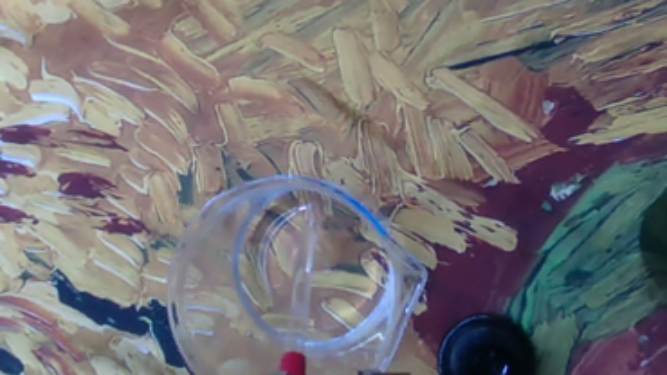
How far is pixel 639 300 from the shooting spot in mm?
381

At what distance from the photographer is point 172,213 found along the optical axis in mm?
398

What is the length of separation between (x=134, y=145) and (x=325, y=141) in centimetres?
9.4

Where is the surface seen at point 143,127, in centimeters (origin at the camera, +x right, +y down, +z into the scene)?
(-9.3, -3.0, 39.9)

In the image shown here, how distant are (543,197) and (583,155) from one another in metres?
0.027

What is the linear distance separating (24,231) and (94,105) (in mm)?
71

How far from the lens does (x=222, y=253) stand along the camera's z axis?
39.4 cm

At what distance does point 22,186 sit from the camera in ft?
1.327

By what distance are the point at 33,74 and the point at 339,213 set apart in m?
0.166

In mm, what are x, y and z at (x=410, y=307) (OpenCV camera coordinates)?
(36, 57, 389)

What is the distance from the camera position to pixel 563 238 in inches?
15.08

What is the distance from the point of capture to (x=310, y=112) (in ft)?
1.286

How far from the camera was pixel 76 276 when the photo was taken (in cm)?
40.3

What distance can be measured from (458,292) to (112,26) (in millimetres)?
212

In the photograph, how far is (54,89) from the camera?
402 millimetres

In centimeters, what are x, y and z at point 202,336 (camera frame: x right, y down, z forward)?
(-6.3, 7.2, 39.5)

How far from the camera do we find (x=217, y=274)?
1.295ft

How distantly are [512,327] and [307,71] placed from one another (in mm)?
155
